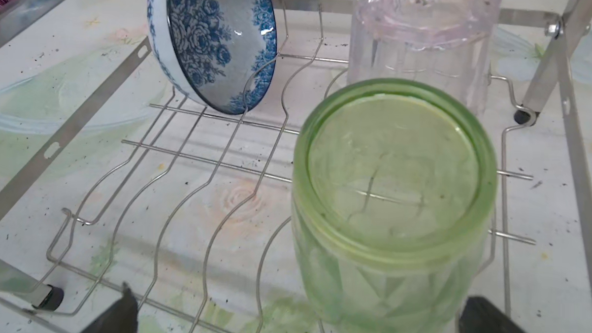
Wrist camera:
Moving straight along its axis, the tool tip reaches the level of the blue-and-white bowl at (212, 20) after 226 millimeters.
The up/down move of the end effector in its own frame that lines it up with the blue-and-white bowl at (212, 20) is 37 millimeters up.
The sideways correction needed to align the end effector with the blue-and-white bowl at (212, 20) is 70 millimeters left.
